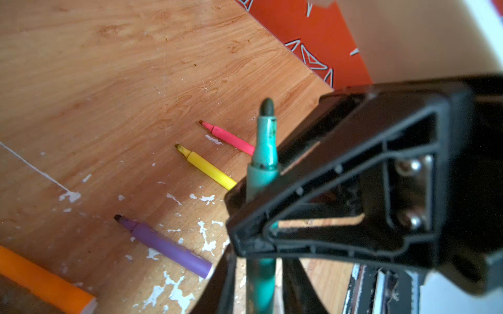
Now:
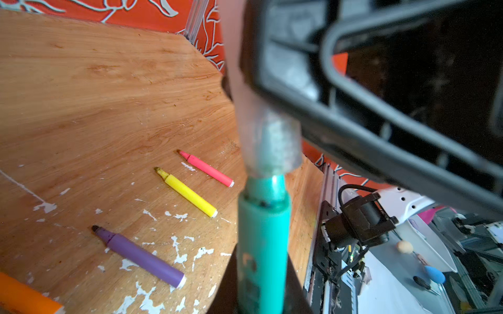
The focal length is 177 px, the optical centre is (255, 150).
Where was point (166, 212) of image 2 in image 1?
[191, 195]
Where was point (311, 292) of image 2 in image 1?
[361, 280]
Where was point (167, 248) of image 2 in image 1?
[194, 235]
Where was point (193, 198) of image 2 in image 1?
[219, 178]
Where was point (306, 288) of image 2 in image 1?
[354, 276]
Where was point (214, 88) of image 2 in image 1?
[242, 35]
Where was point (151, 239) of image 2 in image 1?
[177, 226]
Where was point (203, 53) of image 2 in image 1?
out of view
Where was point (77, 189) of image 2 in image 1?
[98, 175]
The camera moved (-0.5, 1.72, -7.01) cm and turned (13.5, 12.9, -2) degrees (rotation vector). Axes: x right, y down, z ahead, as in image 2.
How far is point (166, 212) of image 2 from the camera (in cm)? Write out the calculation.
Match in image 1: (191, 195)
Lens distortion: small
Without the rotation = (191, 195) rotated by (-13.5, -12.9, 2) degrees = (128, 249)
Parallax in x = 128 − 166 = -38 px
Pixels from centre = 128 − 255 = -127 px
Depth = (focal length × move right − pixels from centre × move ahead) / parallax = (177 × (-0.5) − (-127) × (-7.01)) / (-38) = (-88.5 − 890.27) / (-38) = -978.77 / (-38) = 25.8 cm
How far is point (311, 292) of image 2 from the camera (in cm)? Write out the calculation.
Match in image 1: (361, 280)
Lens distortion: small, but non-square pixels can throw off triangulation
Depth ≈ 32.4 cm
